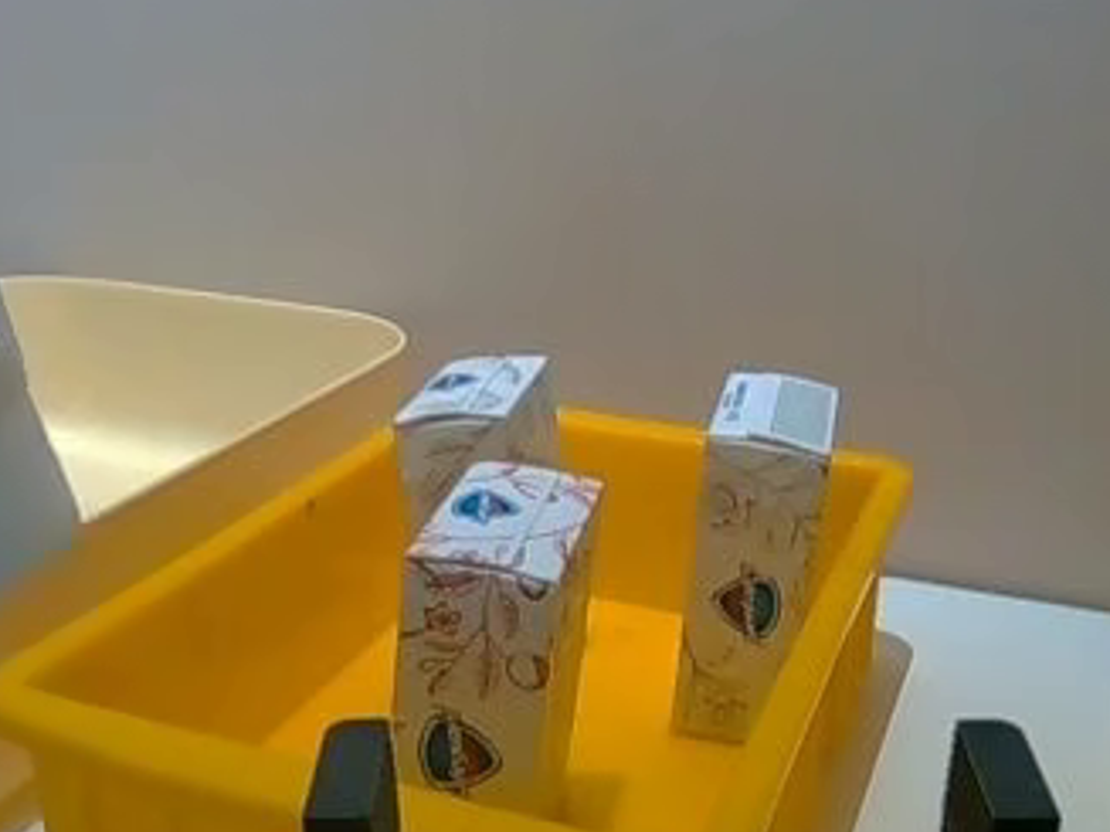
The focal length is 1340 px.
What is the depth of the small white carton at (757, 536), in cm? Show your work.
Real size ~ 10.9 cm
Edge pixels: (731, 738), (779, 377)
Apparent size = sqrt((779 - 731)**2 + (738 - 377)**2) = 364 px
Depth = focal length * real size / apparent size = 1340 * 10.9 / 364 = 40.1 cm
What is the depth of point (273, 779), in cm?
26.9
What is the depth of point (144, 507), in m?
0.387
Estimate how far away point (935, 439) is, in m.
0.508
